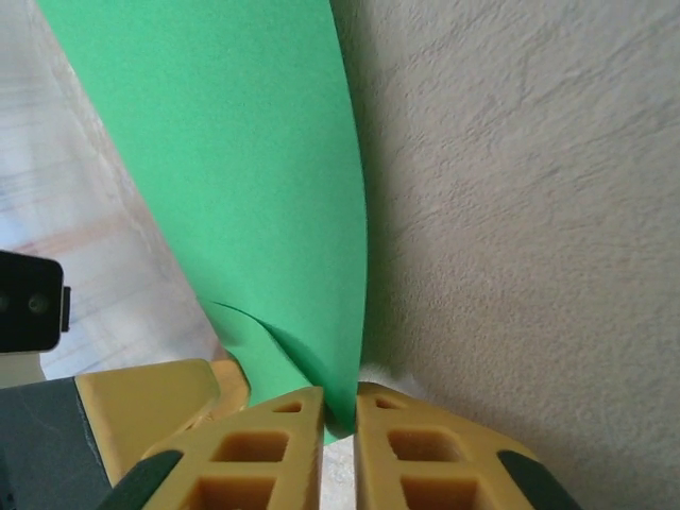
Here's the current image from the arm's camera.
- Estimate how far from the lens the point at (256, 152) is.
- 0.091 metres
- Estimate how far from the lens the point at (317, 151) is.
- 0.078 metres
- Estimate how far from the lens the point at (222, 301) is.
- 0.144 metres
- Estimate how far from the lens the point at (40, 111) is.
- 0.233 metres
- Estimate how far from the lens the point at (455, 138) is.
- 0.061 metres
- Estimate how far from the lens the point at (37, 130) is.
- 0.259 metres
